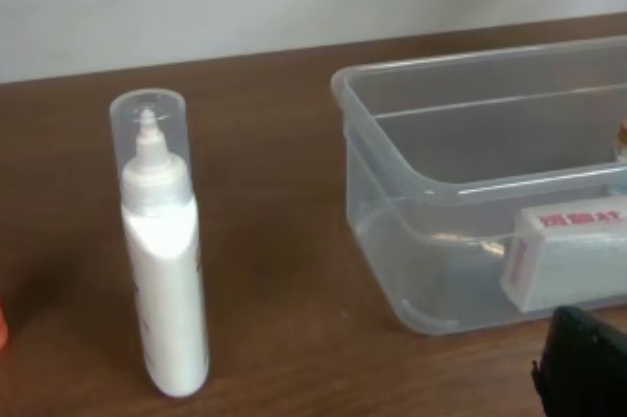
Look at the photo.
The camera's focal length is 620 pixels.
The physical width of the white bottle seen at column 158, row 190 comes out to 1.1 in.
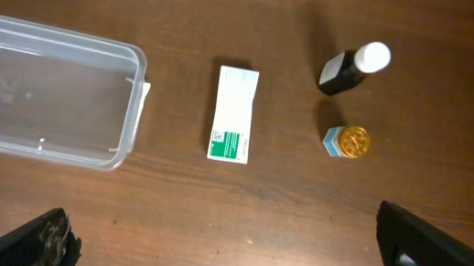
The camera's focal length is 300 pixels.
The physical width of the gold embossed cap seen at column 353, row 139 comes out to 1.6 in.
